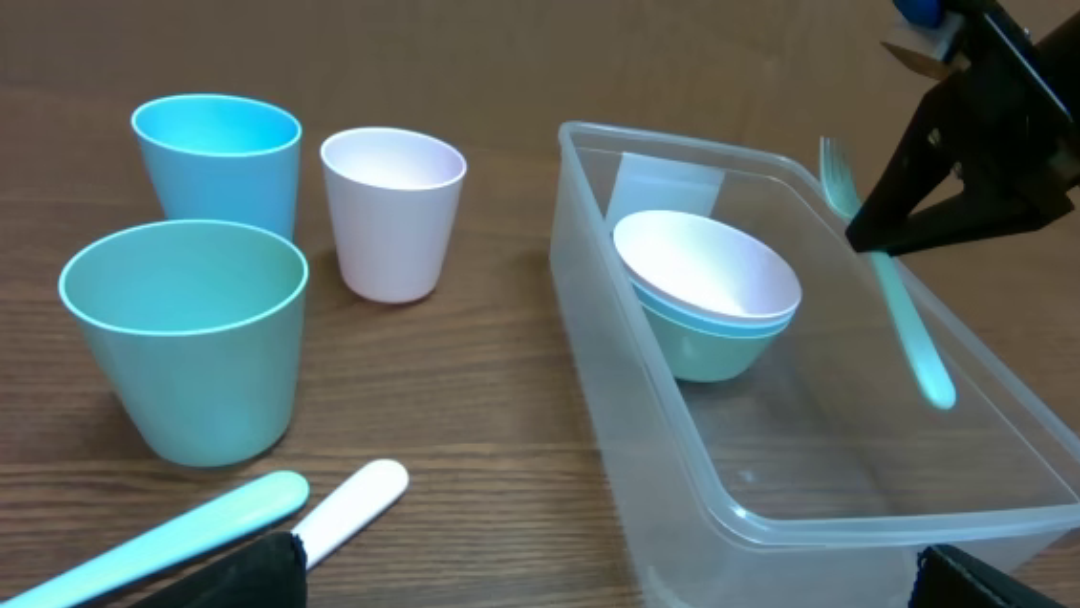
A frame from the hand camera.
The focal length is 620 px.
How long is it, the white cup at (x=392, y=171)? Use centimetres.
10 centimetres

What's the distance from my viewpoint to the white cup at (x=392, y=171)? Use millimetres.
371 millimetres

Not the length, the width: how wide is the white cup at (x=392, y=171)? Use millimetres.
64 millimetres

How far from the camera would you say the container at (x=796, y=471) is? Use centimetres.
35 centimetres

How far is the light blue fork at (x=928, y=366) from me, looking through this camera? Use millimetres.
301 millimetres

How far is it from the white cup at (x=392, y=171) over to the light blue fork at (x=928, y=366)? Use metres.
0.32 metres

